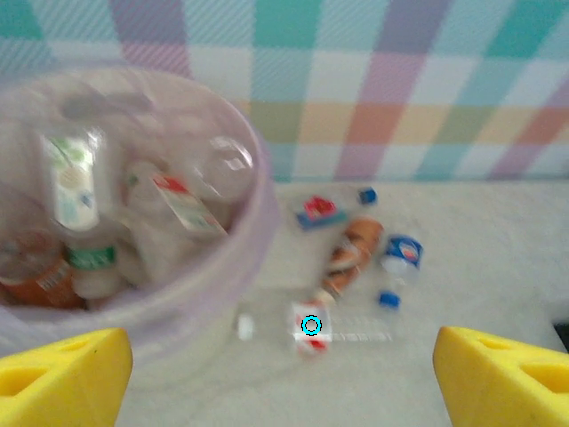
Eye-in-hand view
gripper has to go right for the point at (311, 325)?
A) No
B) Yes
B
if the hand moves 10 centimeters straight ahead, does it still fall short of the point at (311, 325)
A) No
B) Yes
B
